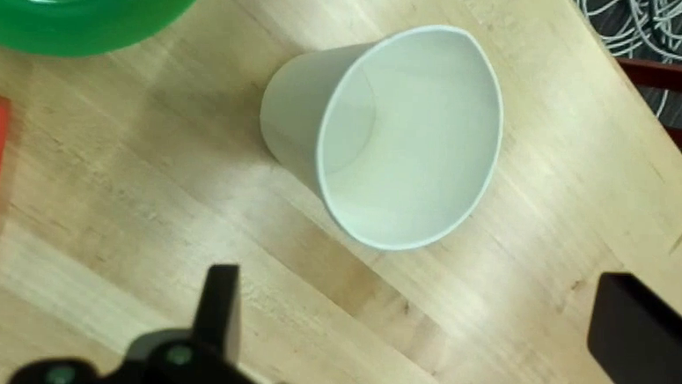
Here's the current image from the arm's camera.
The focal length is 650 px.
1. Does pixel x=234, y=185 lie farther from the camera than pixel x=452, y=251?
no
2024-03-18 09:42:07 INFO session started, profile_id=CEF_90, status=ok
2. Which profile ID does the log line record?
CEF_90
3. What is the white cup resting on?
A wooden tabletop
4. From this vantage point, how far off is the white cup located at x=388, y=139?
Judging by eye, the white cup located at x=388, y=139 is 30.0 cm from the camera.
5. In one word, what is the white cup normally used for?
Drinking
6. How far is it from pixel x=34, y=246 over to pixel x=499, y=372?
The direct distance between pixel x=34, y=246 and pixel x=499, y=372 works out to 28.6 cm.
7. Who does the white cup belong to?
Can't tell from the photo
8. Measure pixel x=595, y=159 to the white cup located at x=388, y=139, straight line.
The estimated distance from the white cup located at x=388, y=139 to pixel x=595, y=159 is 16.6 cm.
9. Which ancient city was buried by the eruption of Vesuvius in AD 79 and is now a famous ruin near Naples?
Pompeii
